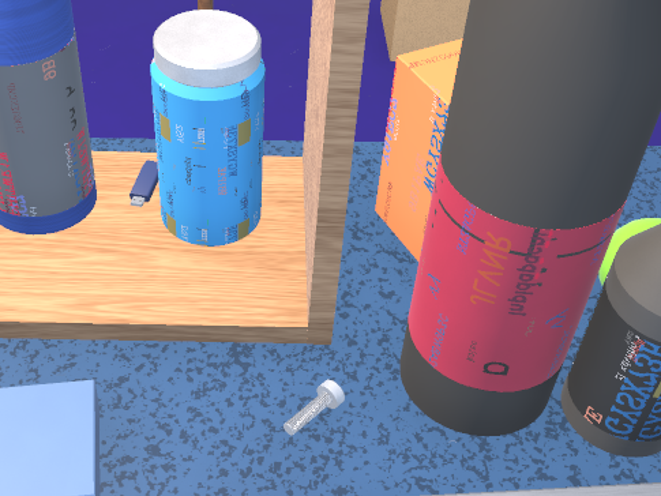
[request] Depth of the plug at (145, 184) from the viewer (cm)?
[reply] 62.4
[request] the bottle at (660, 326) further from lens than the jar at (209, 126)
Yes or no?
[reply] No.
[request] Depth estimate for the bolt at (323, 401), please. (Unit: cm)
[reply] 52.2
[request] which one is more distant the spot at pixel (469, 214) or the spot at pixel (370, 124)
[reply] spot at pixel (370, 124)
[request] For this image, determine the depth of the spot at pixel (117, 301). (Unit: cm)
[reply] 55.7
